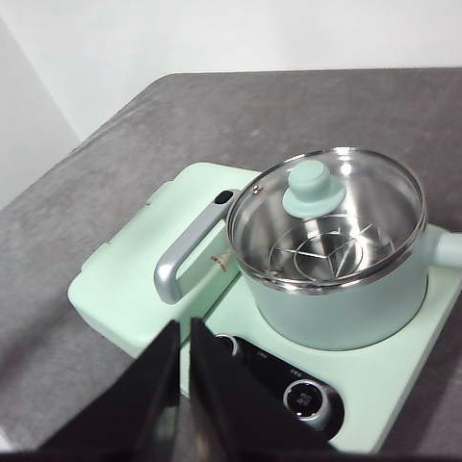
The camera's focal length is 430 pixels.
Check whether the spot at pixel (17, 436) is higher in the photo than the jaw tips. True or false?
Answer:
False.
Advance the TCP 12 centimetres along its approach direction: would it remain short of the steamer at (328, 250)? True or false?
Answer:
True.
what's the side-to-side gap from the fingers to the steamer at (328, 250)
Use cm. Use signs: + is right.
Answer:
12.1
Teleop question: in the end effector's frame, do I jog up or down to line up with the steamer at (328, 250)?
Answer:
down
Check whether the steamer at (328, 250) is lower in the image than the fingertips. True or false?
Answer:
False.
